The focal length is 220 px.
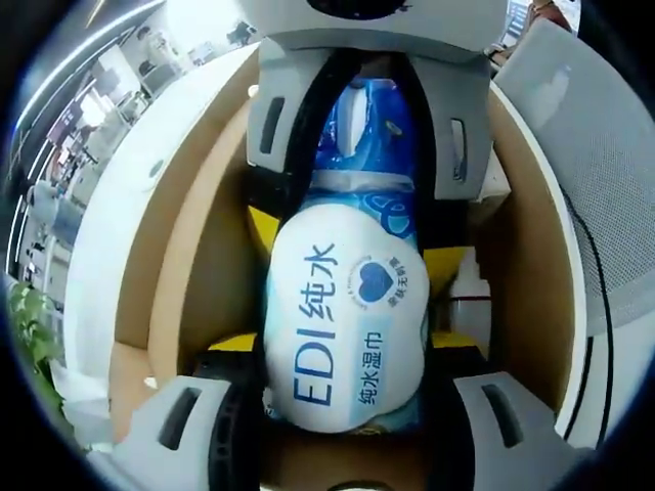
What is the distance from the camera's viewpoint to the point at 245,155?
0.329 feet

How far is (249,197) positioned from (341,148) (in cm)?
6.1

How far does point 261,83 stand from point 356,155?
0.067 m

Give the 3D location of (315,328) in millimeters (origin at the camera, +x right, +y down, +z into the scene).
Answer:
(-9, 39, 88)

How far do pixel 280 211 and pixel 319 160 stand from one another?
0.047m

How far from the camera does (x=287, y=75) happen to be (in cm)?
6.9

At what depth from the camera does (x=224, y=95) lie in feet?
0.648

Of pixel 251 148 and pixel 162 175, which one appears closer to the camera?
pixel 251 148

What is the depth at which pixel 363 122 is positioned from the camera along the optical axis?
5.01 inches

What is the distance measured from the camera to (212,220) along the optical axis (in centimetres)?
8.3

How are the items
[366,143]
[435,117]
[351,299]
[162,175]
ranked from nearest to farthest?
[435,117]
[351,299]
[366,143]
[162,175]

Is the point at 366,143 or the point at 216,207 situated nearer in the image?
the point at 216,207

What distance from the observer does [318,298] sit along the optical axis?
0.302 feet

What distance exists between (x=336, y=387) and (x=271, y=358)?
0.108ft

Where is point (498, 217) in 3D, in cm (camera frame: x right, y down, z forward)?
(9.9, -1.3, 10.5)

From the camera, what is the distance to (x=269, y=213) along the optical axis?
102 mm

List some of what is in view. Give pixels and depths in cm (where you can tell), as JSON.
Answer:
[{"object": "open cardboard shoe box", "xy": [205, 266], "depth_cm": 7.8}, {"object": "black cable", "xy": [609, 332]}, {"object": "white table", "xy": [104, 240]}, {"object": "grey perforated panel", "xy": [604, 153]}]

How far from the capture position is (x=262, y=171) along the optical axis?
94 mm
